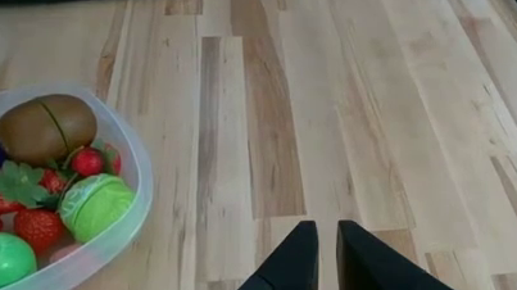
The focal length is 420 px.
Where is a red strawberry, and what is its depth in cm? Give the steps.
Position in the image: (37, 223)
Edge pixels: (22, 210), (55, 243)
Apparent size = sqrt((55 - 22)^2 + (243 - 210)^2) = 47 px
Real size: about 3.1 cm
Distance = focal length * real size / apparent size = 420 * 3.1 / 47 = 27.7 cm
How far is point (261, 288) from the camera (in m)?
0.068
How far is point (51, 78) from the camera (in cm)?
40.8
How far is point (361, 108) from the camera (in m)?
0.413
